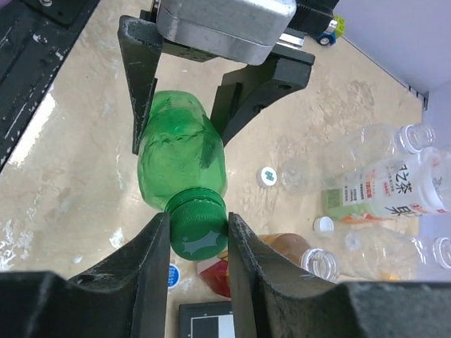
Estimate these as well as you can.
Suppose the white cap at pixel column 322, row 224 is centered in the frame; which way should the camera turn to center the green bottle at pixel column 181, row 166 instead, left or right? Left.
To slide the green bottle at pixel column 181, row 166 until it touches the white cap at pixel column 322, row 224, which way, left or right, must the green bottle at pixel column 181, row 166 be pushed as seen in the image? Right.
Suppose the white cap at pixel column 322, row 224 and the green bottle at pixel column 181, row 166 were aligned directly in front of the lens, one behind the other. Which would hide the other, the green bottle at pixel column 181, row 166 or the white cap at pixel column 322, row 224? The green bottle.
